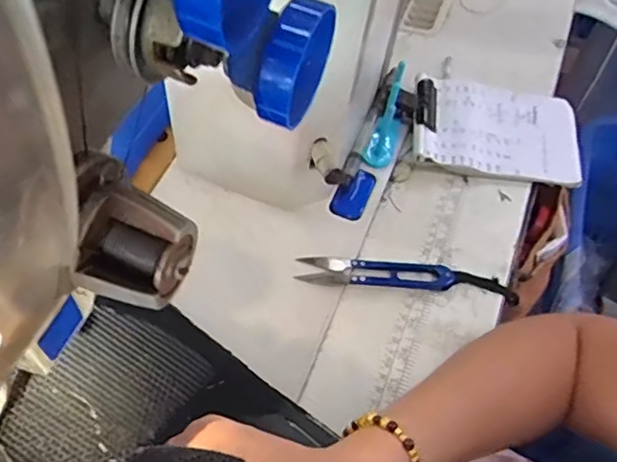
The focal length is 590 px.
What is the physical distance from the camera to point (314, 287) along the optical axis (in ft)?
1.49

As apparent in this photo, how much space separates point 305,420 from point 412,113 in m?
0.31

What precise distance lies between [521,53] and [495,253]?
0.30 m

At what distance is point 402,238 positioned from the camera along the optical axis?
0.50 metres

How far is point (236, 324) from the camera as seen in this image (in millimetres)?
428

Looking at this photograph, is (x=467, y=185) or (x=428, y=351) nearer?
(x=428, y=351)

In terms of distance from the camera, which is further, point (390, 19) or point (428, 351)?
point (390, 19)

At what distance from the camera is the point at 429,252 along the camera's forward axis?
49.0 centimetres

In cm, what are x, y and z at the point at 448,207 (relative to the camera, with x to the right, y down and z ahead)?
(12.1, -2.1, 51.4)

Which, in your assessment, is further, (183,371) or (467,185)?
(467,185)

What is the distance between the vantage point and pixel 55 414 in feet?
0.69

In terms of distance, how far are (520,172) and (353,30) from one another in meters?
0.24

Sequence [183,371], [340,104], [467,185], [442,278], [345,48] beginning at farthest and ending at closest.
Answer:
[467,185]
[442,278]
[340,104]
[345,48]
[183,371]

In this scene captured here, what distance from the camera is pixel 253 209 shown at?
49.2 centimetres

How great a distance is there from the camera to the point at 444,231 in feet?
1.63

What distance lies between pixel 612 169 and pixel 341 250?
0.60 m

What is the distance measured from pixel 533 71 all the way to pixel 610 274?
53.1 cm

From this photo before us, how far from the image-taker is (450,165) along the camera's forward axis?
0.53 metres

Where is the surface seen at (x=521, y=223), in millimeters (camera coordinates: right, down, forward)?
(181, -6, 505)

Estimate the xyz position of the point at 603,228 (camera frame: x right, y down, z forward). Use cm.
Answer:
(50.6, -0.5, 102.4)

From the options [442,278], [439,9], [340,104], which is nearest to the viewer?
[340,104]

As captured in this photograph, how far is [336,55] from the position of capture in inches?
14.48

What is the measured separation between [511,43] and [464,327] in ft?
1.24
